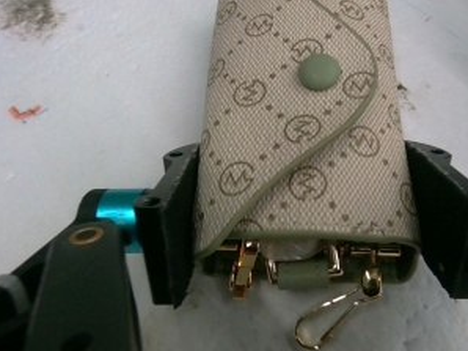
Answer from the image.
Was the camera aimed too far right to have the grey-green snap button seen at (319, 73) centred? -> No
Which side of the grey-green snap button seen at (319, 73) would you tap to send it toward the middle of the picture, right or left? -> Right
